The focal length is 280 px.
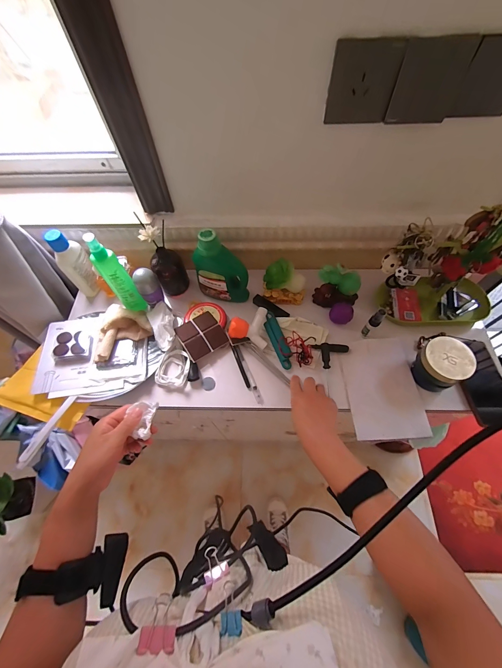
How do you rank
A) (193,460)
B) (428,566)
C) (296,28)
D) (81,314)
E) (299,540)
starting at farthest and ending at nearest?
1. (193,460)
2. (299,540)
3. (81,314)
4. (296,28)
5. (428,566)

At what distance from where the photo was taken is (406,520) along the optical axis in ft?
1.08

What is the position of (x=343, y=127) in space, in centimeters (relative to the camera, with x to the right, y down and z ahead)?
(16.9, -37.6, 50.8)

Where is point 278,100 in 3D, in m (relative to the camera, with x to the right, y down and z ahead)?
(0.050, -0.425, 0.507)

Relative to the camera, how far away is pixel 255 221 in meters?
0.59

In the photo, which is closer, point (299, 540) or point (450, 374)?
point (450, 374)

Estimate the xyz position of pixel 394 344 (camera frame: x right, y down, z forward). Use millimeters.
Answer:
(292, 21, 569)

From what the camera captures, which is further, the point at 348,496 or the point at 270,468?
the point at 270,468

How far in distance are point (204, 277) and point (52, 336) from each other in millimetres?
327

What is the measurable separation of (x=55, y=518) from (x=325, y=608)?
0.31 metres

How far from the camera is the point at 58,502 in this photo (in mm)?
337

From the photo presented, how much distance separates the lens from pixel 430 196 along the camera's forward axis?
527 mm

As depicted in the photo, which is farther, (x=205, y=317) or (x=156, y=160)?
(x=205, y=317)

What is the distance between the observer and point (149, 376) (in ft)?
1.78

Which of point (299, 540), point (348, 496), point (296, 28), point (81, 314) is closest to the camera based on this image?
point (348, 496)

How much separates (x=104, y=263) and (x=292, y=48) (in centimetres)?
48.4

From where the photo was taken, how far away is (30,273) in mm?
535

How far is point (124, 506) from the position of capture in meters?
1.23

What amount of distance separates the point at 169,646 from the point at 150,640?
15mm

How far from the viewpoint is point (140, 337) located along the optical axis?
570 mm

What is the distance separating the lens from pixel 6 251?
483mm

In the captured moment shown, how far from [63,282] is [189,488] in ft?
3.63

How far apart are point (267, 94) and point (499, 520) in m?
1.78
